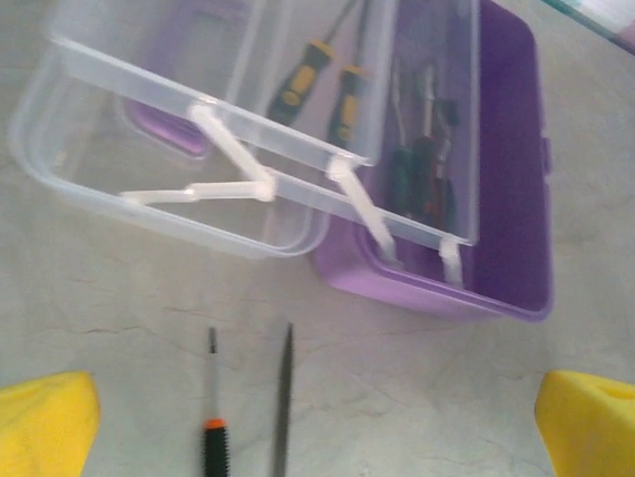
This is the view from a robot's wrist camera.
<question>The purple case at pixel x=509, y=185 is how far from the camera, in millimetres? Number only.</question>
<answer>349</answer>
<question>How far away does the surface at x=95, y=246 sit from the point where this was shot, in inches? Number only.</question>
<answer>9.5</answer>
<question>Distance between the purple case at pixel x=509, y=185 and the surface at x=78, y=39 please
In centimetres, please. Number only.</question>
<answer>31.3</answer>
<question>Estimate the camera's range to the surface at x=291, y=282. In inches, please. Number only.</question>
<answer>11.4</answer>
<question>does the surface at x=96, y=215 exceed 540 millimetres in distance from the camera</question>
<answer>Nope</answer>
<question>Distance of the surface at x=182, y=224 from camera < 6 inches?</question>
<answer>Nope</answer>
